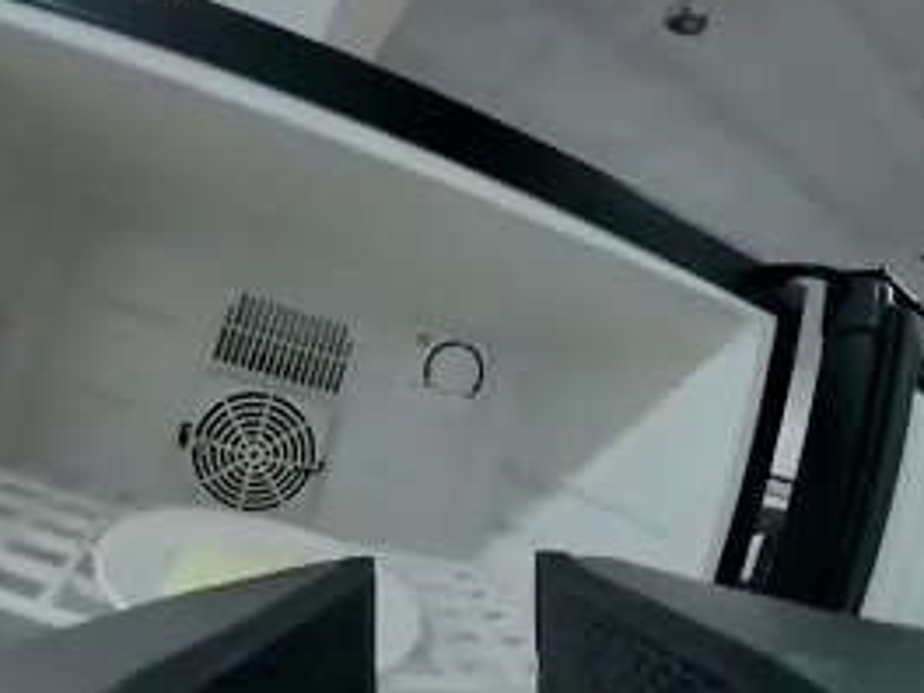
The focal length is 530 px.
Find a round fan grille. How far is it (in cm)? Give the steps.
Position in the image: (253, 456)
Edge pixels: (210, 408), (297, 495)
Apparent size = sqrt((297 - 210)**2 + (495 - 408)**2) = 123 px
True size ~ 8.1 cm
Distance from the camera = focal length * true size / apparent size = 530 * 8.1 / 123 = 34.9 cm
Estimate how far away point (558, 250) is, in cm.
19.9
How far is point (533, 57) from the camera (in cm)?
357.2
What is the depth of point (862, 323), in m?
0.18
